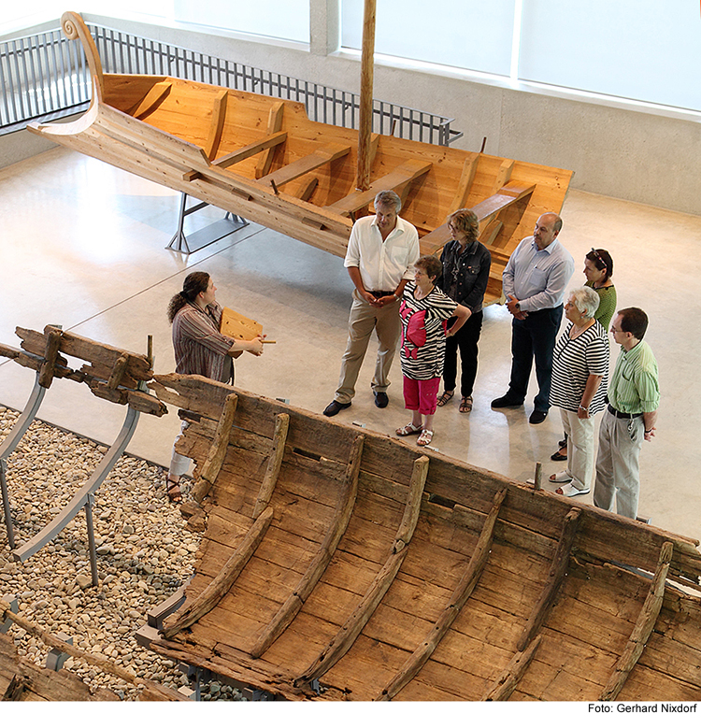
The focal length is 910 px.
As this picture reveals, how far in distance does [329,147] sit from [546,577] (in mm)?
5766

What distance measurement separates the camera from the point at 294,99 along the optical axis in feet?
42.5

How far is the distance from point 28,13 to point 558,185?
30.7 feet

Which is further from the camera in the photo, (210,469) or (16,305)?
(16,305)

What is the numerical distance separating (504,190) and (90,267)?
4.06 metres

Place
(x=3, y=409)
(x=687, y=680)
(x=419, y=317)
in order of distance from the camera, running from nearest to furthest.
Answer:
(x=687, y=680)
(x=419, y=317)
(x=3, y=409)

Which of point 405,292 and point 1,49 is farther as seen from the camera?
point 1,49

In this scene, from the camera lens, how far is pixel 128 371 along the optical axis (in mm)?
5027

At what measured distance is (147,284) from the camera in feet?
28.3

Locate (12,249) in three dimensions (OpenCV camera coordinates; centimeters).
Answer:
(-340, -115, 920)

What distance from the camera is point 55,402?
22.9 ft

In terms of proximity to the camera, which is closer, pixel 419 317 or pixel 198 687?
pixel 198 687

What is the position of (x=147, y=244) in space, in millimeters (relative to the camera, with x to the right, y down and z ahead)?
(-2105, -1239, 9461)

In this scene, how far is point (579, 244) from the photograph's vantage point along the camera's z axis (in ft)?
30.8

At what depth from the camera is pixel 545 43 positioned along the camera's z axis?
10570 mm

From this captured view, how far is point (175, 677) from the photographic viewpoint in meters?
4.73

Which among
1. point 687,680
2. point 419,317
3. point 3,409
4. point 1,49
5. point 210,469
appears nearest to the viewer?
point 687,680

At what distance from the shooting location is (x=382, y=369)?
689 centimetres

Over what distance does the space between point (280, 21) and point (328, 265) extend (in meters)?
4.96

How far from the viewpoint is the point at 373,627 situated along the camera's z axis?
425 cm

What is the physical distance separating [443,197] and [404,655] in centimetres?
517

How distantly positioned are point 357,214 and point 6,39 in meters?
7.37

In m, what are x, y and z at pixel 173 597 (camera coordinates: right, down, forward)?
(-0.88, 1.16, 4.55)
